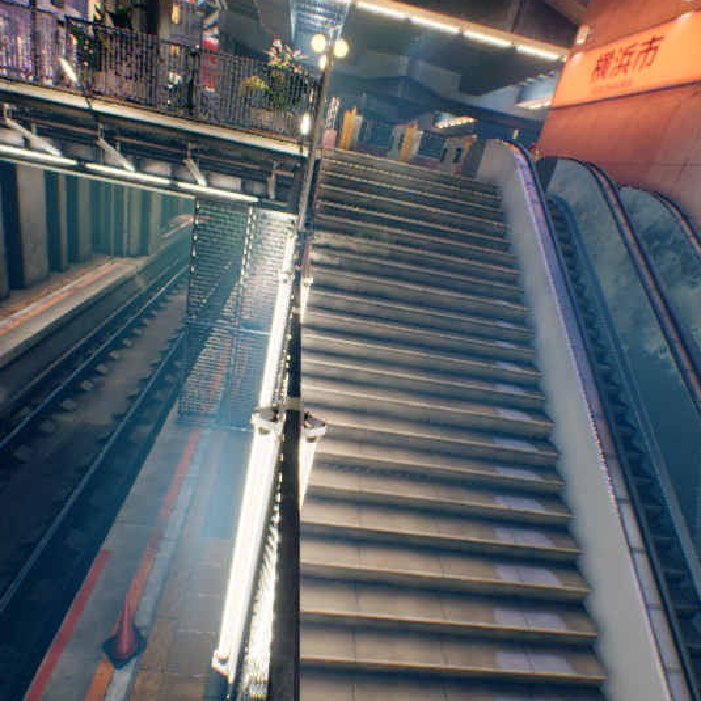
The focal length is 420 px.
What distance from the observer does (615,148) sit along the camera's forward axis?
1246 cm

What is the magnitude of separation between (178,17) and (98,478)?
51.7 metres

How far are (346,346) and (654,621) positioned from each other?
15.7ft

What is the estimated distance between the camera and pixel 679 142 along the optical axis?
1046 cm

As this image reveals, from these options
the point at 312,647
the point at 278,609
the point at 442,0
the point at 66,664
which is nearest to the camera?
the point at 278,609

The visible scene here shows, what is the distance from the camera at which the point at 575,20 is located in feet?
57.9

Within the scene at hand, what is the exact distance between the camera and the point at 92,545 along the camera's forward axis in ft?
25.2

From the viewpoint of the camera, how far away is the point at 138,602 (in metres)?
5.67

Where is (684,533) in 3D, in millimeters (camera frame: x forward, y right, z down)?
(6506, 4823, 2657)

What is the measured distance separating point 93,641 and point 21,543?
10.9ft

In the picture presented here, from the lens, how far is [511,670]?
488cm

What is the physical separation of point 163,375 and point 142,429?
2497 millimetres

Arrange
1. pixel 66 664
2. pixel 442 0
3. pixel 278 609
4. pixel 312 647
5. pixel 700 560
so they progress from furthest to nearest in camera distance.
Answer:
pixel 442 0, pixel 700 560, pixel 66 664, pixel 312 647, pixel 278 609

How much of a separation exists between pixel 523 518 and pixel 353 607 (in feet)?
8.71

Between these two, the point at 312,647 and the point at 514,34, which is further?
the point at 514,34

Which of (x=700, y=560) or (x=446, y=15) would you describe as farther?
(x=446, y=15)

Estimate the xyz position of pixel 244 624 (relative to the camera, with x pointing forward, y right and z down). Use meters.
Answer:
(2.44, -0.62, 1.59)

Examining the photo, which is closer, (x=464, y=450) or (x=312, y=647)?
(x=312, y=647)

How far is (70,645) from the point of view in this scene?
5.02 metres

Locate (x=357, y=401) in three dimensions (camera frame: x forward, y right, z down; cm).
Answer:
(607, 7, 73)

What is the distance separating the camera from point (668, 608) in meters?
4.91

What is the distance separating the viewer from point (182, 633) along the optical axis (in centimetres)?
546

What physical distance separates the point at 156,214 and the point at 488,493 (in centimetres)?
1997
